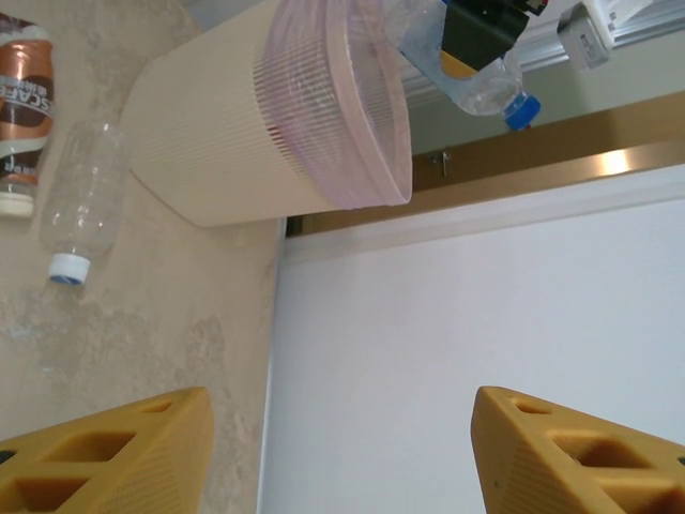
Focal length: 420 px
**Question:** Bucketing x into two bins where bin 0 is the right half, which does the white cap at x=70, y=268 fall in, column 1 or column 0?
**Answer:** Column 1.

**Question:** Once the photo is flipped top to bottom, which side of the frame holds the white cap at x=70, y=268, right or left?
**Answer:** Left.

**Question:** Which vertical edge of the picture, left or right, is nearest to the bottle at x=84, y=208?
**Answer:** Left.

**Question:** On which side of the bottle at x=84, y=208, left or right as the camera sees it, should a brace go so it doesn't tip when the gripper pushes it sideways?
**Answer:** Left.

